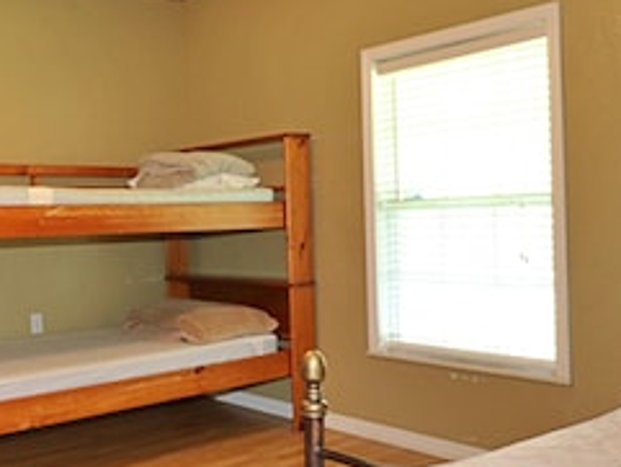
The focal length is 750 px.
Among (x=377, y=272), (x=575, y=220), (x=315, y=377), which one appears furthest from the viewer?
(x=377, y=272)

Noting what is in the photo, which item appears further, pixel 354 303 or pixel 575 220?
pixel 354 303

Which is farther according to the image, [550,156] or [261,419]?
[261,419]

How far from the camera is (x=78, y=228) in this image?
301cm

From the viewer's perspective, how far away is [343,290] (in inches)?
154

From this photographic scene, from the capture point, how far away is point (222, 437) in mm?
3752

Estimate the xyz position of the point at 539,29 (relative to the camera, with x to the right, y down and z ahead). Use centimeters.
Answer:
(85, -80, 322)

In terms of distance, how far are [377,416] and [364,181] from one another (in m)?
1.14

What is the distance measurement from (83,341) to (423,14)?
222 cm

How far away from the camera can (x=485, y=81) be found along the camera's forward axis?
3416 mm

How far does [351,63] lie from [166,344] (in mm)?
1642

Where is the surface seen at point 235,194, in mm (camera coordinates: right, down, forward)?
(-385, -189, 3689)

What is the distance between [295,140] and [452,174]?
803 mm

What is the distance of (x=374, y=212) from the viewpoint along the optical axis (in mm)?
3742

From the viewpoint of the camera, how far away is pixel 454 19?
3444 mm

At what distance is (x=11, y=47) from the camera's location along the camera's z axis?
3.81 meters

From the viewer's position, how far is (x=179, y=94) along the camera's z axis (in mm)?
4676

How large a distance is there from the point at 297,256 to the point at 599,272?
1.37 metres

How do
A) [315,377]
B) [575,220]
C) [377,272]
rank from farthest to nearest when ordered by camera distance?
[377,272] > [575,220] > [315,377]

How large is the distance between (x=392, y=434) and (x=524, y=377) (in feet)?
2.37

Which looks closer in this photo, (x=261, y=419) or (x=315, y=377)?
(x=315, y=377)

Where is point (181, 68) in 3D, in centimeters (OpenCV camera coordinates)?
(-83, -104, 469)

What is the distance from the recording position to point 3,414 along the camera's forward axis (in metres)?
2.74
